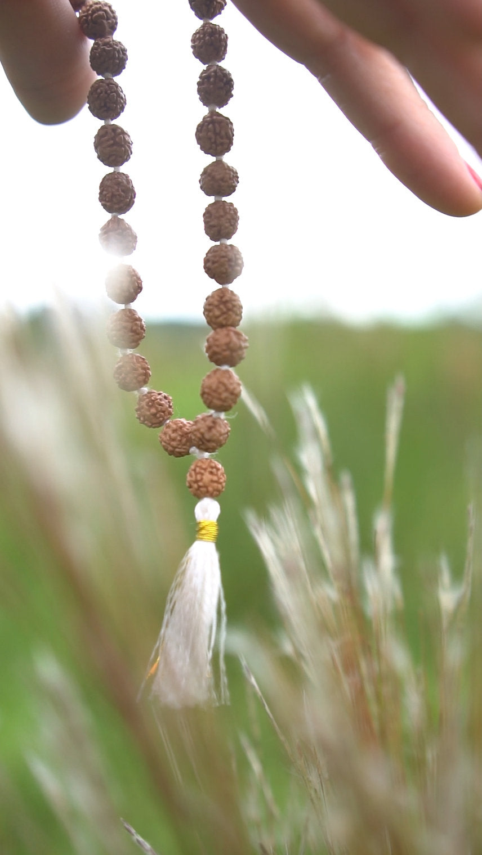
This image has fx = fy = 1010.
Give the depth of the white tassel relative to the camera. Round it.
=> 22 cm.
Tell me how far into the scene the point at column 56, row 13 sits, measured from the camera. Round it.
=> 25 cm.
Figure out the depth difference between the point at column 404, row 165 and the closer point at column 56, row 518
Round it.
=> 6 cm.
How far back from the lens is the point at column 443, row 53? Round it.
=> 19 cm.
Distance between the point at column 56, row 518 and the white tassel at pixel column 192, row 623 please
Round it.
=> 5 cm.
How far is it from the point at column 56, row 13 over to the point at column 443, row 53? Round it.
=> 11 cm.
